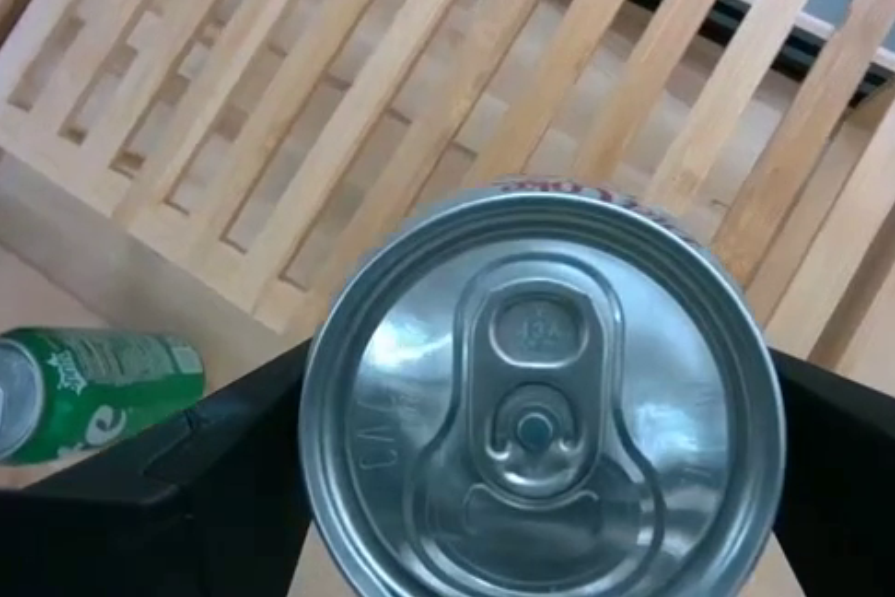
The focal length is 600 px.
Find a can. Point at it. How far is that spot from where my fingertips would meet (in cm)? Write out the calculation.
Where the fingertips would meet: pixel (544, 366), depth ≈ 10.9 cm
Can: pixel (540, 428), depth ≈ 6.6 cm
Forward = object depth − fingertip depth = 6.6 − 10.9 = -4.3 cm
Right of the fingertips ≈ -0.5 cm
Down from the fingertips ≈ 0.0 cm
Straight-line distance = √(forward² + right² + down²) = √((-4.3)² + (-0.5)² + 0.0²) = 4.3 cm
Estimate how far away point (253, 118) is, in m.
0.216
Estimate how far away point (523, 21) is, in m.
0.211
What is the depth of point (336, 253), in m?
0.209
